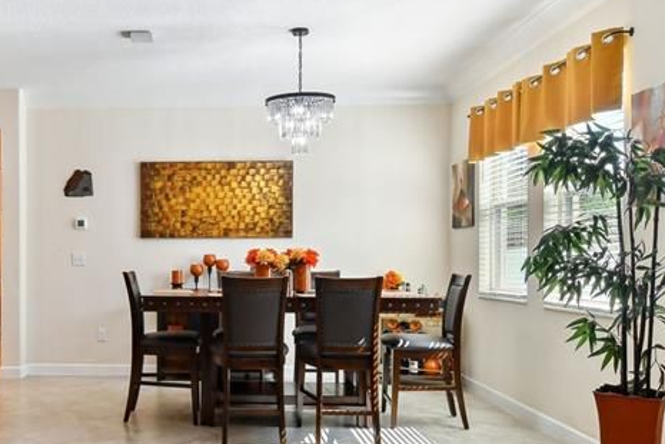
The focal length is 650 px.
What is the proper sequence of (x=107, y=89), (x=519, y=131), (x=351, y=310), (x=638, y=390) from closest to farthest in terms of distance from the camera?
(x=638, y=390)
(x=351, y=310)
(x=519, y=131)
(x=107, y=89)

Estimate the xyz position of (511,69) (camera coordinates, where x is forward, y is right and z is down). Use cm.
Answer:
(520, 123, -109)

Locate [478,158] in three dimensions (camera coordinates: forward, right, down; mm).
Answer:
(5444, 1062, -475)

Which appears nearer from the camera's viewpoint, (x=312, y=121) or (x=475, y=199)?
(x=312, y=121)

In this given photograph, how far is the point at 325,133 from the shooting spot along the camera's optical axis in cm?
639

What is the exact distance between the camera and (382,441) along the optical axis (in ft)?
13.5

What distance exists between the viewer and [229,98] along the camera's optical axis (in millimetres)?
6188

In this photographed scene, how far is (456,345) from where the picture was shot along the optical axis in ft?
15.2

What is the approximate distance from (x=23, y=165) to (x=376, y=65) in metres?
3.29

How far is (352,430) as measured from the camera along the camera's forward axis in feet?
14.5

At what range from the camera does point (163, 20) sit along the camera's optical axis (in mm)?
4242

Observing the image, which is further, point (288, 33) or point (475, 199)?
point (475, 199)

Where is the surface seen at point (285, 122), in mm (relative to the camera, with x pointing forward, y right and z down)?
(4622, -361, -682)

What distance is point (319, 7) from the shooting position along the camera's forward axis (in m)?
4.20

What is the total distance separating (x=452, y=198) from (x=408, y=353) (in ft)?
7.19

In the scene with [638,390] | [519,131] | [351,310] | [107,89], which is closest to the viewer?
[638,390]

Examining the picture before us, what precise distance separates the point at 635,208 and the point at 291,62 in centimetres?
290

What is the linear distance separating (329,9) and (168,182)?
256 centimetres

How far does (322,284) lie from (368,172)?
2649mm

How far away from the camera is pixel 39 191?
589 cm

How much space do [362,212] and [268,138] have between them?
1.14 meters

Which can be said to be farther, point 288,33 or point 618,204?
point 288,33

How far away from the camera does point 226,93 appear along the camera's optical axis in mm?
6107
